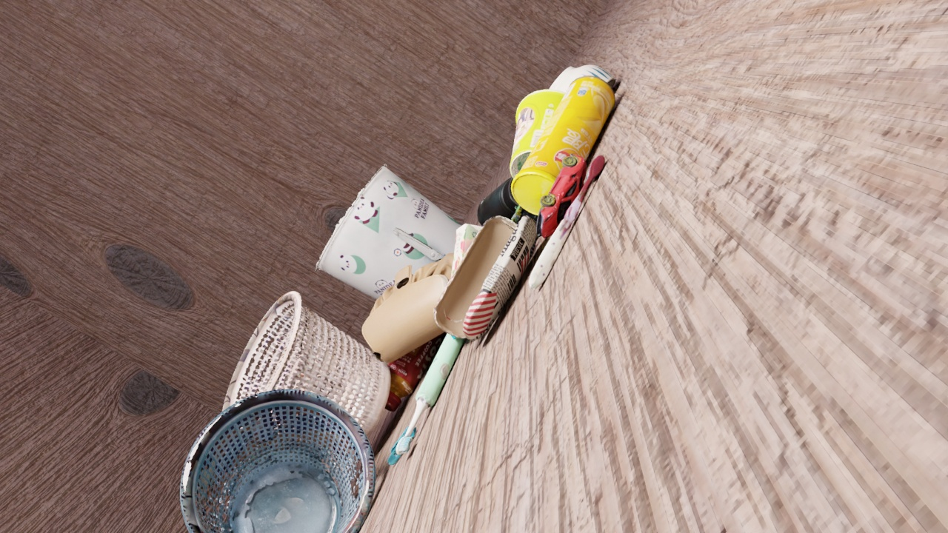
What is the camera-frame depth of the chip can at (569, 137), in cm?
88.5
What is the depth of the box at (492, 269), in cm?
79.1
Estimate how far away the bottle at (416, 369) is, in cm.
112.2
